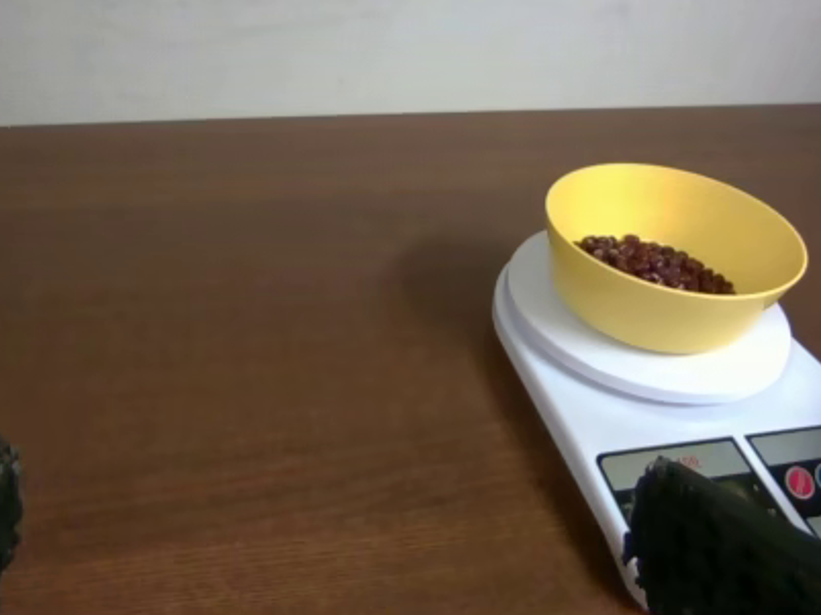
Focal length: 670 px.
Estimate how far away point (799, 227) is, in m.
0.493
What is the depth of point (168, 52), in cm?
56.9
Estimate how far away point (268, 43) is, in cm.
58.0
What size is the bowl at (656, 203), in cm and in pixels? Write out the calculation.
True span ≈ 11.3 cm
Edge pixels: (552, 258), (805, 258)
Span in pixels = 805 - 552 = 253 px
